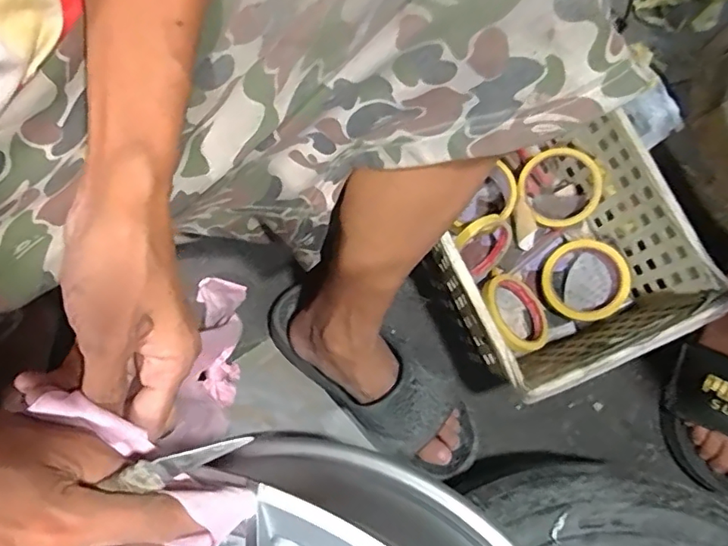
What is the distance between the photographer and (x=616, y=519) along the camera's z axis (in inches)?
20.32

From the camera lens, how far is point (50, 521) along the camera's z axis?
224mm

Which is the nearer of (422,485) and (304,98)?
(304,98)

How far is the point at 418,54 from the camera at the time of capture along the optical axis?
29.2 centimetres

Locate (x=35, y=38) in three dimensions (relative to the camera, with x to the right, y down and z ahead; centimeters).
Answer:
(-18.8, -13.5, 31.0)

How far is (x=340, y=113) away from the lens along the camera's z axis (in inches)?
12.90

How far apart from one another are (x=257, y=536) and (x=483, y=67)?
0.883 feet

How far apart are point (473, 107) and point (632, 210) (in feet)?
1.355

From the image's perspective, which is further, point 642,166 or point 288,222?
point 642,166

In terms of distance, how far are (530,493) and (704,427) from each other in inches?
10.36

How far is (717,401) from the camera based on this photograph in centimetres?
64.4

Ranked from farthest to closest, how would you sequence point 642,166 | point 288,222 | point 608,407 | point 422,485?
point 608,407 → point 642,166 → point 422,485 → point 288,222

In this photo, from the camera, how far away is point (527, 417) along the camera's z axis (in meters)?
0.674

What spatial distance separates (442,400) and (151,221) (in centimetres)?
44.0

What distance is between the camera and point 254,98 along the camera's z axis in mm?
288

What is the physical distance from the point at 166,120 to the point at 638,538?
52.6 centimetres

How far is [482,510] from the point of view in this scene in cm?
51.6

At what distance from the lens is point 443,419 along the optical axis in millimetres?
611

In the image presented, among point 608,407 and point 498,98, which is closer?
point 498,98

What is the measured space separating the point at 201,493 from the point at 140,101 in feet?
0.636

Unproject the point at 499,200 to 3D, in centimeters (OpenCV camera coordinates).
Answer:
(17.2, -9.3, 71.9)

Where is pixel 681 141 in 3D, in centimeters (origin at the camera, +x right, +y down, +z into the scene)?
(42.4, -17.5, 76.8)

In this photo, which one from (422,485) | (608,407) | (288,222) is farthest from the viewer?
(608,407)
